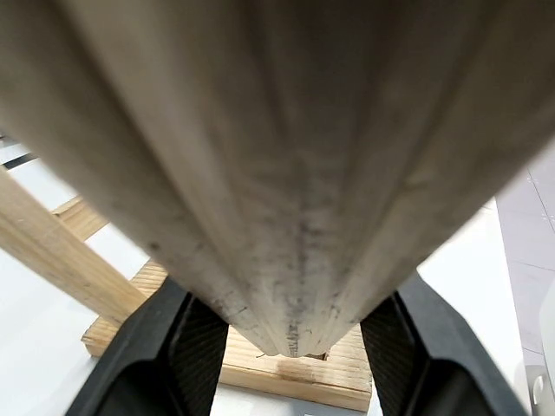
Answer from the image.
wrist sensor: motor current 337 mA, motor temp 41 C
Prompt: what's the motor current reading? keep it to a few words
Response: 337 mA

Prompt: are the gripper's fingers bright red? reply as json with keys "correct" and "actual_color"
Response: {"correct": false, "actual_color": "black"}

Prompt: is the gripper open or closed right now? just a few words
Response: closed on a piece of wood

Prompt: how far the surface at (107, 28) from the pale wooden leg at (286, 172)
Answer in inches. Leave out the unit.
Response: 1.0

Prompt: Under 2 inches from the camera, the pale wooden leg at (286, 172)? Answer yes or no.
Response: Yes.

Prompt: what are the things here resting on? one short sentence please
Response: they're on a smooth white surface.

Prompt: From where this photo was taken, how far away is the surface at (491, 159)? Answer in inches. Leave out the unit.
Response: 1.5

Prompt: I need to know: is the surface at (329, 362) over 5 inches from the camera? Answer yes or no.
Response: Yes.

